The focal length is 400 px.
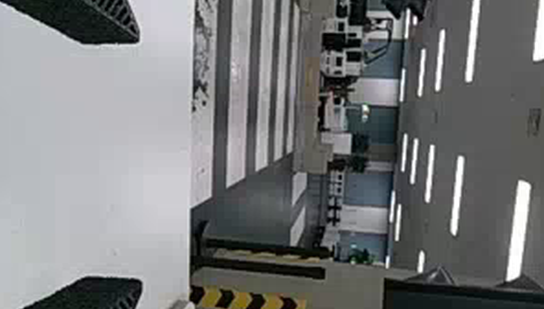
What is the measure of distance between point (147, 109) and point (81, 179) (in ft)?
0.48

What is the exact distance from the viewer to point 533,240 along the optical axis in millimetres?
3491

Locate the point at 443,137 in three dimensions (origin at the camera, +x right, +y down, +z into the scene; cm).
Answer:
(323.9, -32.9, 737.3)

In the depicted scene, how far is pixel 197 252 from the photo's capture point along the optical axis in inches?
107.16

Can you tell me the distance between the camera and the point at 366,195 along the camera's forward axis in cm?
1181.7

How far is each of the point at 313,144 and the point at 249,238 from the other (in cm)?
333.7

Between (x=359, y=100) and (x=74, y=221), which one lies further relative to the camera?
(x=359, y=100)

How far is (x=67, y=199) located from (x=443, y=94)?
816.0cm

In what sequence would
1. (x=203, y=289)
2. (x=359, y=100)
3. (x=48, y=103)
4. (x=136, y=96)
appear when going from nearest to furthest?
1. (x=48, y=103)
2. (x=136, y=96)
3. (x=203, y=289)
4. (x=359, y=100)

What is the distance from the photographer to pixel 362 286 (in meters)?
2.63

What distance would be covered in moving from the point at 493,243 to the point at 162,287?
4818 millimetres

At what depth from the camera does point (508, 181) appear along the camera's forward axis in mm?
4182

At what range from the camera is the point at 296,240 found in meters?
7.99

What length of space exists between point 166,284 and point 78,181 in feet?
0.87

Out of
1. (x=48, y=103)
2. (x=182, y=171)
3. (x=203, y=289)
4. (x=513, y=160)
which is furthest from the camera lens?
(x=513, y=160)

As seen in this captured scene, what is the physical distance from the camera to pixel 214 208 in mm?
3034

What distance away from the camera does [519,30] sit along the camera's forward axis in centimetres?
421.1

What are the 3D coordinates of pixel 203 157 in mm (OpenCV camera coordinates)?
(-464, 19, 2734)

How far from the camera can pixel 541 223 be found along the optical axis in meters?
3.39

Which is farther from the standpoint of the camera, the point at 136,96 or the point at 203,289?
the point at 203,289

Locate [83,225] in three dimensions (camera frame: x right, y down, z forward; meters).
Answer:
(-0.189, 0.071, 0.408)

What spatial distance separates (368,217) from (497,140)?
7530 millimetres

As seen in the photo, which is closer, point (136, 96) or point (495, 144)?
point (136, 96)
